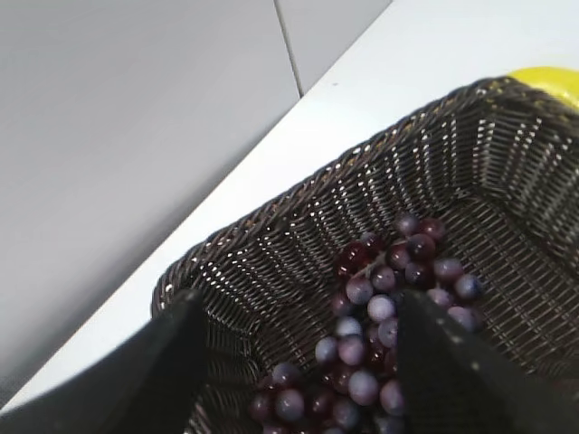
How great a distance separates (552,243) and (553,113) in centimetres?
10.2

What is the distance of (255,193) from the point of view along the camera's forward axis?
46.0 centimetres

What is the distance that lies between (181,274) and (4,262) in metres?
0.177

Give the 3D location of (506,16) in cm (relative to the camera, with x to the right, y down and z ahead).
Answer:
(23.4, -20.1, 48.6)

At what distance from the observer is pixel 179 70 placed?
16.08 inches

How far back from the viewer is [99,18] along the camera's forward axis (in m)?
0.340

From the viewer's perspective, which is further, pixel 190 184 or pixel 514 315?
pixel 190 184

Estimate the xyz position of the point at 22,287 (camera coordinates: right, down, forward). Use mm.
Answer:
(-252, 81, 423)

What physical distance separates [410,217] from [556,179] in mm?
112

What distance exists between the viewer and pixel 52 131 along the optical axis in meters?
0.363

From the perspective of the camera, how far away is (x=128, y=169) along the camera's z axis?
430 millimetres

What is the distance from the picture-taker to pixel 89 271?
46.0cm

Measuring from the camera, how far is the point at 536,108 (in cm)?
32.9

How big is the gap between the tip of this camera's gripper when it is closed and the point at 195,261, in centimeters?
23.9

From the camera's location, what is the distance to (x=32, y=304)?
17.23 inches

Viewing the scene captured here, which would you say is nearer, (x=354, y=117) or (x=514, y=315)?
(x=514, y=315)

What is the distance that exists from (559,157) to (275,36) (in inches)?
11.18

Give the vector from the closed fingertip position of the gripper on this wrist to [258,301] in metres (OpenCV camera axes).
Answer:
(-0.030, 0.057, 0.277)

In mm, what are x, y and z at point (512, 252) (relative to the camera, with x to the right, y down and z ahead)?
(179, 41, 361)

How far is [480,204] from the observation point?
0.387 metres

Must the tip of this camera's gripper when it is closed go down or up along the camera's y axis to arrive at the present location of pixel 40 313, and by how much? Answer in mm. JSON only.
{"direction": "down", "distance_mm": 79}

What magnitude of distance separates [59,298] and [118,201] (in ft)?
0.390

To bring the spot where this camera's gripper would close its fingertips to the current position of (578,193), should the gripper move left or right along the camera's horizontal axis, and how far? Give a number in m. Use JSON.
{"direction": "right", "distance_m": 0.205}

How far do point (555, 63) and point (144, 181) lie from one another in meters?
0.424
